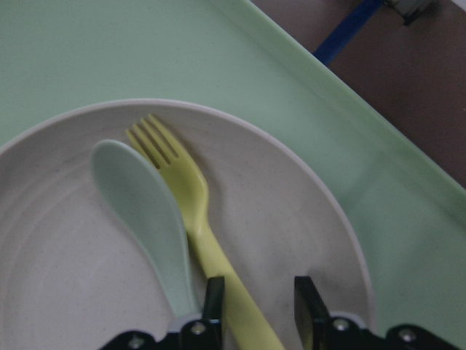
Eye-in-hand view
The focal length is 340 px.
The longest side of the spoon is approximately 9 cm.
A string stretched from the spoon seen at (129, 184) to the plate seen at (80, 284) would measure 6 cm.
The plate lies at roughly 17 cm from the camera.
